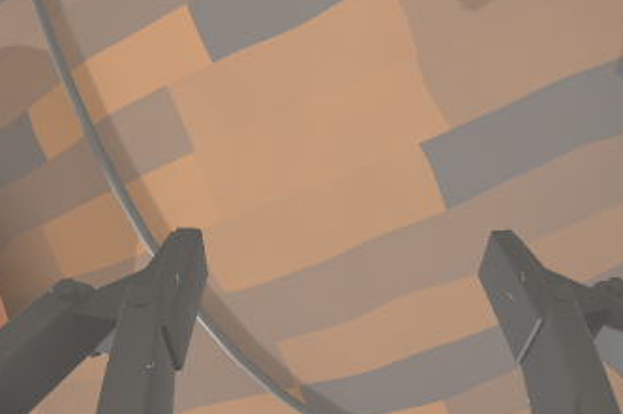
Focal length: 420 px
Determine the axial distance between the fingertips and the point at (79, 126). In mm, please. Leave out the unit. 59
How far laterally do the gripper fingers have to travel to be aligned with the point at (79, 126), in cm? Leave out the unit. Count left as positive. 9.3
